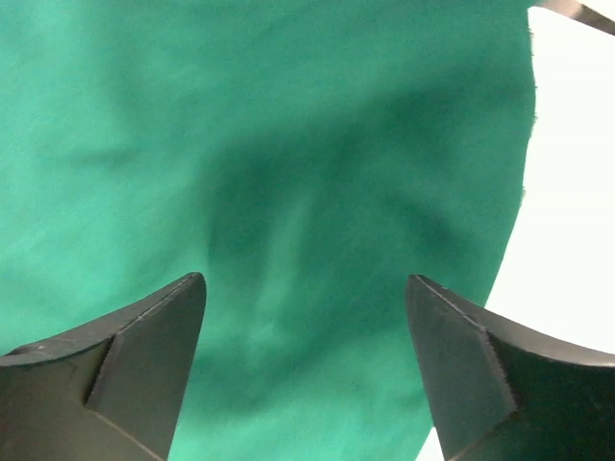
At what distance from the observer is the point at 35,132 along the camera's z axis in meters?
0.159

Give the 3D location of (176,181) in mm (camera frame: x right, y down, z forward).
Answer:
(-55, -20, 160)

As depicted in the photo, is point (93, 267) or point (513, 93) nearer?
point (513, 93)

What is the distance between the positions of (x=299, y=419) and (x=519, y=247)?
127mm

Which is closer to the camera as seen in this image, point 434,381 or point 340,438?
point 434,381

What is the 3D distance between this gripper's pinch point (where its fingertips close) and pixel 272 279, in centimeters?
1.9

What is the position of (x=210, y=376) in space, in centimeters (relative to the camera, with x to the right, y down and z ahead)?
(-4.5, 7.0, 17.7)

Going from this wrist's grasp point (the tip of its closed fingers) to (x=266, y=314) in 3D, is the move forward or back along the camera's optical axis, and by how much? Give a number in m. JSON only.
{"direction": "forward", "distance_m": 0.020}

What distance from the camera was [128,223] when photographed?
0.166m

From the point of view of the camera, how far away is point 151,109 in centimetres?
15.4

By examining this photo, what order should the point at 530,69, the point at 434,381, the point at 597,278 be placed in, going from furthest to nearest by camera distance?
the point at 597,278
the point at 530,69
the point at 434,381

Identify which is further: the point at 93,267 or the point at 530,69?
the point at 93,267

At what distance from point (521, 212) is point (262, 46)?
0.123 m

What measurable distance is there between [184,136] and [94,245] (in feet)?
0.218

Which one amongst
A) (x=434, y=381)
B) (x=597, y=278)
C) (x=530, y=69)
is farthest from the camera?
(x=597, y=278)

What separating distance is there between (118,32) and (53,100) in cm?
4.0

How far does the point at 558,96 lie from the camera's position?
14.2 centimetres

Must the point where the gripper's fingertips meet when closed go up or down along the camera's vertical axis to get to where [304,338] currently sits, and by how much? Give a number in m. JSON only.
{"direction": "down", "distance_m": 0.030}

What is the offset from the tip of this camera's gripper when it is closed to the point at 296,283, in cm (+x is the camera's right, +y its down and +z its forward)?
(-0.1, 0.5, 1.5)

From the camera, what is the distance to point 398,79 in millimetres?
142

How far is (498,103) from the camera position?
0.469 feet

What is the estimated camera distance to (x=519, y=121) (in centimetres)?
14.4

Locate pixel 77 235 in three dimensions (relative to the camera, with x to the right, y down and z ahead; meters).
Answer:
(-0.103, 0.003, 0.170)

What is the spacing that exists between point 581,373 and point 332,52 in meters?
0.129

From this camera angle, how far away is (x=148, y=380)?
0.323ft

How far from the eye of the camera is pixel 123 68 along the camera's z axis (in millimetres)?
151

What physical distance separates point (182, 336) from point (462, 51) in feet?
0.465
